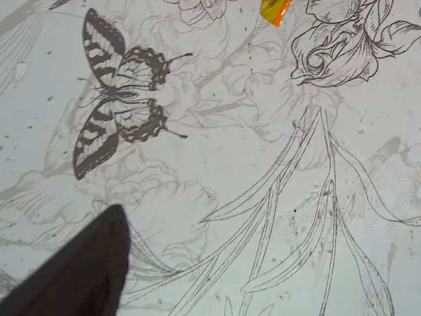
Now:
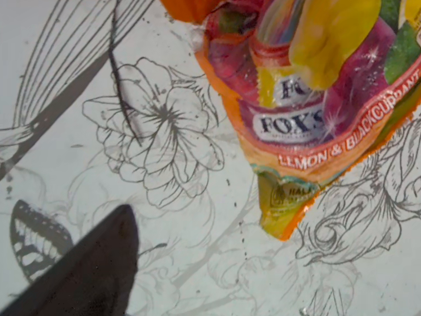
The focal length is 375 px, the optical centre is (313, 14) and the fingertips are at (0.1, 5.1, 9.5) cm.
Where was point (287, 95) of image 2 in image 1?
out of view
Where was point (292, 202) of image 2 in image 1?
out of view
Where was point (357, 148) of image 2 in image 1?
out of view
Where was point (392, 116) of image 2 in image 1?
out of view
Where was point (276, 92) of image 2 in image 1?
out of view
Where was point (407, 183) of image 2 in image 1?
[383, 27]
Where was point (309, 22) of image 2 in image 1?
out of view
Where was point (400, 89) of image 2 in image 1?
out of view
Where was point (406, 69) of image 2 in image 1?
out of view
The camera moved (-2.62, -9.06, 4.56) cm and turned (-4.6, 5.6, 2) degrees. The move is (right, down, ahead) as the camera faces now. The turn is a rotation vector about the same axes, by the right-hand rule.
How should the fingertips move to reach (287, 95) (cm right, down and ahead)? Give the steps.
Match in image 1: out of view, so can't triangulate
Depth by eye ≈ 12.1 cm
Right of the camera ≈ -0.8 cm
Down from the camera ≈ 2.4 cm
From the fingertips = (right, down, depth) − fingertips = (-0.8, 2.4, 12.1) − (0.1, 5.1, 9.5) = (-0.9, -2.7, 2.6) cm
Would closing now pinch that exact spot? no
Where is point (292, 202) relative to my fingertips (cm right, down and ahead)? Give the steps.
Match in image 1: out of view, so can't triangulate
Depth by eye ≈ 13.7 cm
Right of the camera ≈ -0.8 cm
Down from the camera ≈ 6.4 cm
From the fingertips = (right, down, depth) − fingertips = (-0.8, 6.4, 13.7) − (0.1, 5.1, 9.5) = (-0.9, 1.3, 4.2) cm
Would closing now pinch that exact spot? no
